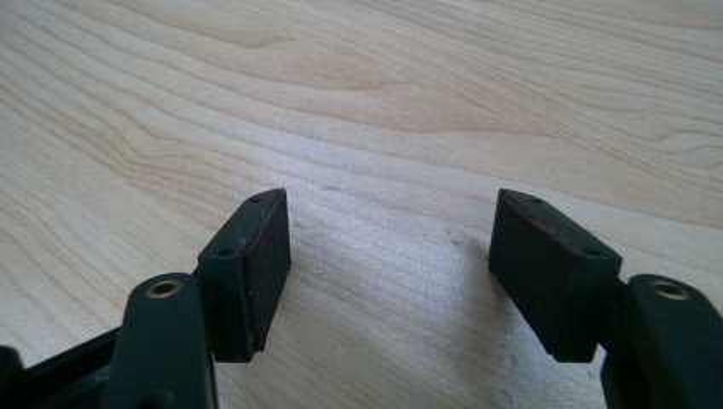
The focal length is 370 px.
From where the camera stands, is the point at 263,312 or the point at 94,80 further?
the point at 94,80

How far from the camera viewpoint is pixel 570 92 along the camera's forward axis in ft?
0.459

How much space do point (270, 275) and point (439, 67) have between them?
111 mm

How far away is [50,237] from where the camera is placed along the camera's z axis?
0.360 feet

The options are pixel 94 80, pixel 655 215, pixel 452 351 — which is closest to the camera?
pixel 452 351

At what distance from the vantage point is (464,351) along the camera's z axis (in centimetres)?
9.4

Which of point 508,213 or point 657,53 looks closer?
point 508,213

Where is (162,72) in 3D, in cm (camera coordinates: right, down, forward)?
(-7.7, -5.2, 14.4)

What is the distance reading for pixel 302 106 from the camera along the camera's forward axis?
5.34 inches

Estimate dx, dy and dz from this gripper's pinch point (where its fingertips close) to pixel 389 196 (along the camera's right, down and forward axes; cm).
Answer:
(0.1, -0.6, 0.6)

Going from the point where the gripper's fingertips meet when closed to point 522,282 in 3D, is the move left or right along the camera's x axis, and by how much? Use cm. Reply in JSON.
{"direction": "right", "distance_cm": 2.6}

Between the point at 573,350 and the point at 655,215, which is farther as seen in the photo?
the point at 655,215

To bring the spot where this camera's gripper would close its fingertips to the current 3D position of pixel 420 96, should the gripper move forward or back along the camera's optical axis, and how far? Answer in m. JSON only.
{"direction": "forward", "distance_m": 0.028}

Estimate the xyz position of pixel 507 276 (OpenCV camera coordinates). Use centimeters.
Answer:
(3.7, 1.8, 9.0)

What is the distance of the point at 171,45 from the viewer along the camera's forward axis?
0.153 meters

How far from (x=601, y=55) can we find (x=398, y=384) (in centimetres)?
15.2

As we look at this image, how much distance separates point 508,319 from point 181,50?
0.157 m

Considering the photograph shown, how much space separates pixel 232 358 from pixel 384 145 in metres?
0.083

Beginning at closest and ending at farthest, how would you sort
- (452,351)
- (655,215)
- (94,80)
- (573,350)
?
1. (573,350)
2. (452,351)
3. (655,215)
4. (94,80)

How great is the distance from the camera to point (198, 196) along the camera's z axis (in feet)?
0.383

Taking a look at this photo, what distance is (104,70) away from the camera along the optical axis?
0.145 metres

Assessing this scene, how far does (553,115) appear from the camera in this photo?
0.134 metres

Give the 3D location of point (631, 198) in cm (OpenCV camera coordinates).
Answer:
(8.8, -0.2, 11.7)

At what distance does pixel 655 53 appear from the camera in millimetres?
151

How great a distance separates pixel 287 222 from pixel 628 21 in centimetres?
17.5

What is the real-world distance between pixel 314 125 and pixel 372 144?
0.022 m

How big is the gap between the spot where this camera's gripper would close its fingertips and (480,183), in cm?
3.4
